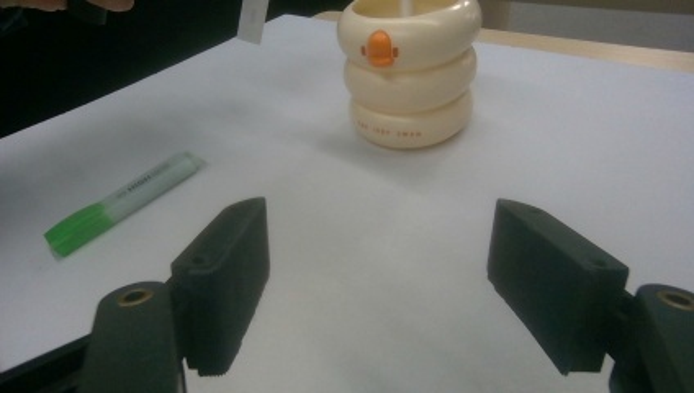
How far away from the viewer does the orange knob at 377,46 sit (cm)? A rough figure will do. 23
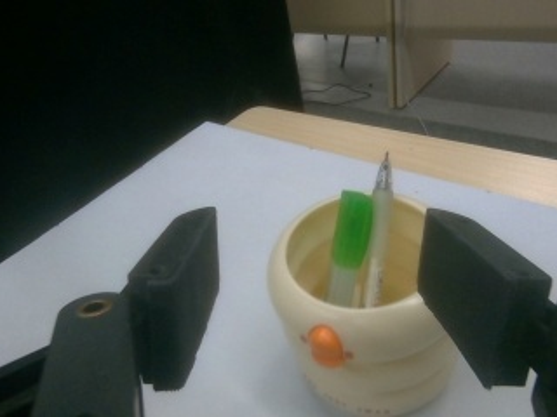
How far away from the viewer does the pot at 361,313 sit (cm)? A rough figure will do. 16
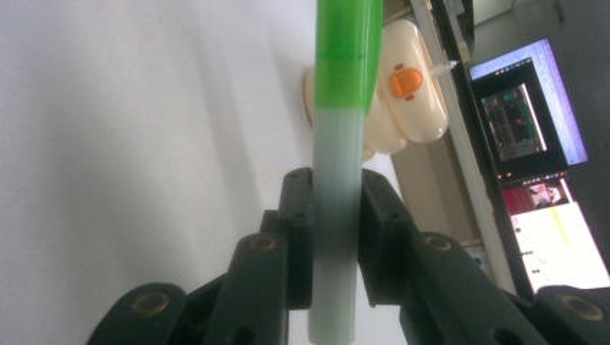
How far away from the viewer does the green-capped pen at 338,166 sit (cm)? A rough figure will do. 8
